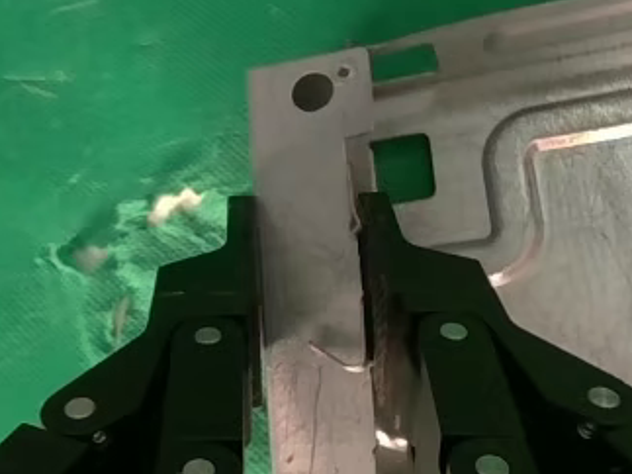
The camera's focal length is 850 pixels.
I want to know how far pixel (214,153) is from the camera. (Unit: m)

approx. 0.219 metres

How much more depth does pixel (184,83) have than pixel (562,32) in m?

approx. 0.039 metres

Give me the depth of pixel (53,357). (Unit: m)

approx. 0.223 metres

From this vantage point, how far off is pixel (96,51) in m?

approx. 0.236 metres

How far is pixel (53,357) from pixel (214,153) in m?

approx. 0.069 metres

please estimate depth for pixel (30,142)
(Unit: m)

approx. 0.237 metres

